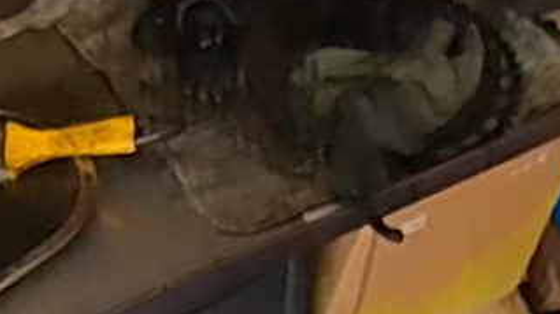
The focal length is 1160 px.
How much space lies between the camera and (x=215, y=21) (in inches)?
32.98

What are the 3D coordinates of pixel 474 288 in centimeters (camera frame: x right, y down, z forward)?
(17.5, 11.8, 102.8)

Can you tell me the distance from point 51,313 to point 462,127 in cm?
30.3

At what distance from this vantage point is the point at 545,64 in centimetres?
84.7

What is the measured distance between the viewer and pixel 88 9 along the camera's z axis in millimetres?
879

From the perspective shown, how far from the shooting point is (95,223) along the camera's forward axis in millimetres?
762

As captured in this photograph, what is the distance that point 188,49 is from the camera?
83.5cm

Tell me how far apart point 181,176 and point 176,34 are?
129mm

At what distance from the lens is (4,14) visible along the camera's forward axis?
2.842 ft

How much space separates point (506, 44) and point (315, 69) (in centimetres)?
16.9

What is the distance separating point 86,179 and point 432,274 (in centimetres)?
34.3

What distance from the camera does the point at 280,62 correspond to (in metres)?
0.827

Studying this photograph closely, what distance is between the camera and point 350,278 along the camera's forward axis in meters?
0.912

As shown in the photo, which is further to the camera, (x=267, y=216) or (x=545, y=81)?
(x=545, y=81)

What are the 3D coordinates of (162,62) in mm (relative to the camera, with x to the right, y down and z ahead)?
(-83, -68, 834)

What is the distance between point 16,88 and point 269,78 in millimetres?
184

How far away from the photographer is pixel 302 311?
896 millimetres

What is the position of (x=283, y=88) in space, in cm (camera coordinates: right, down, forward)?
(0.3, -4.7, 79.4)

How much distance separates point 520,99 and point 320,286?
22.0 centimetres

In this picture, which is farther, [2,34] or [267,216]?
[2,34]
